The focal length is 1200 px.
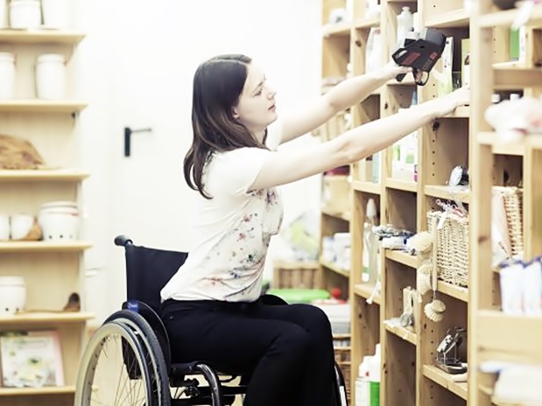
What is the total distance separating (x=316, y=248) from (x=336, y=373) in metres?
2.56

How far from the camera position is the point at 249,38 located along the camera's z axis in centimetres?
627

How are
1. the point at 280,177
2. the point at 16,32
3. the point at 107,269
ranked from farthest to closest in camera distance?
the point at 107,269, the point at 16,32, the point at 280,177

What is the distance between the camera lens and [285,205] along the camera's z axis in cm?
641

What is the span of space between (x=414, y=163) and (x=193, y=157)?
827mm

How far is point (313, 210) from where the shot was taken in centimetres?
616

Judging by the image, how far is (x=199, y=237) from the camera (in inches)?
136

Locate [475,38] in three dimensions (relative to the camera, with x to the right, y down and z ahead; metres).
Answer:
(0.42, -0.34, 2.44)

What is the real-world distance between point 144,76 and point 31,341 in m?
1.74

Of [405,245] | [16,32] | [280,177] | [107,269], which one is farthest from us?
[107,269]

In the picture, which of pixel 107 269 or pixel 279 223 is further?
pixel 107 269

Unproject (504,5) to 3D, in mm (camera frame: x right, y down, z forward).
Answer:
(473, -400, 2422)

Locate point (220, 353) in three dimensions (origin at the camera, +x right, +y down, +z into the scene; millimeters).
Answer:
(-137, 405, 3246)

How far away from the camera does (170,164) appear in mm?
6263

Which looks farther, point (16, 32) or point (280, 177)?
point (16, 32)

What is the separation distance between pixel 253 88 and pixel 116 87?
2869 mm

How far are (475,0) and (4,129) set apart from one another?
2.98 m

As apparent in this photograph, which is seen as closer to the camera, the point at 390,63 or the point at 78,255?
the point at 390,63

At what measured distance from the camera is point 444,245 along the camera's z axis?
141 inches

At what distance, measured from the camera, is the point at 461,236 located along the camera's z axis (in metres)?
3.43

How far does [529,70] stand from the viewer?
253 centimetres

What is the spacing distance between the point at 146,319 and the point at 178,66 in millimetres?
3013

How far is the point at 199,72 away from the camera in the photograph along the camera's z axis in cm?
344
